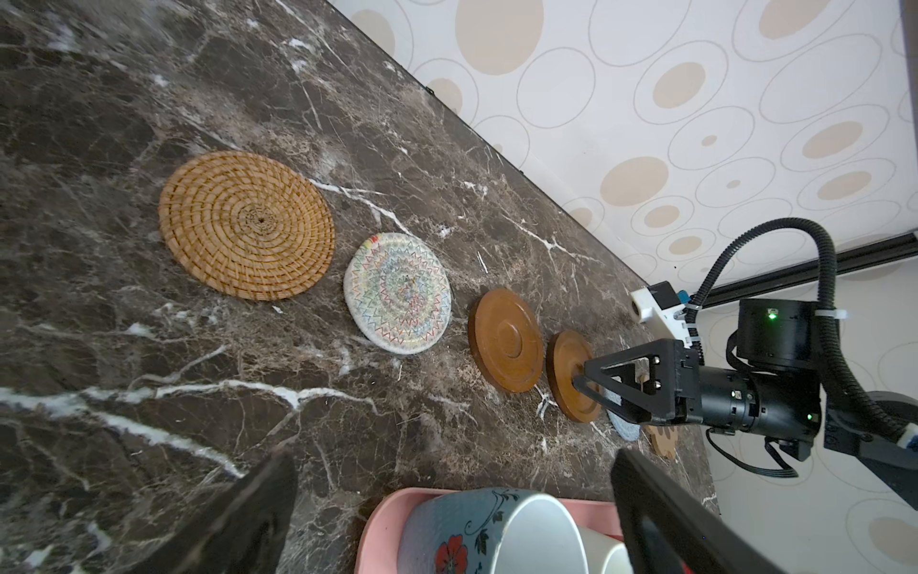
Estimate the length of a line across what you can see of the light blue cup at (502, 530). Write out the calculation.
Physical size ≈ 11.4 cm
Edge pixels: (403, 530), (578, 530)
Size in pixels = 578 − 403 = 175 px
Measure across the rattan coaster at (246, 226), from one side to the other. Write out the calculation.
Physical size ≈ 10.3 cm
Edge pixels: (220, 290), (273, 160)
Size in pixels = √((273 − 220)² + (290 − 160)²) = 140 px
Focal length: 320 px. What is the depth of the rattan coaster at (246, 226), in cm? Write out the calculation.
Distance from the camera = focal length × physical size / size in pixels = 320 × 10.3 / 140 = 23.5 cm
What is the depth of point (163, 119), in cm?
21.4
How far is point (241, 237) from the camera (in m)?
0.22
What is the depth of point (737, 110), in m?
0.45
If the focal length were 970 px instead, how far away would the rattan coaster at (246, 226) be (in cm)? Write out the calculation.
Distance from the camera = focal length × physical size / size in pixels = 970 × 10.3 / 140 = 71.4 cm
